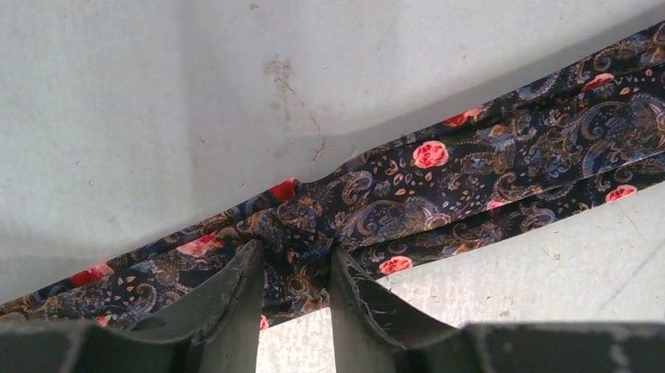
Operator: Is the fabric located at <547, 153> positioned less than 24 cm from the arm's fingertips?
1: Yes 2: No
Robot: 1
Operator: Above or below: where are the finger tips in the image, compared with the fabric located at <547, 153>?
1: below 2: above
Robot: 1
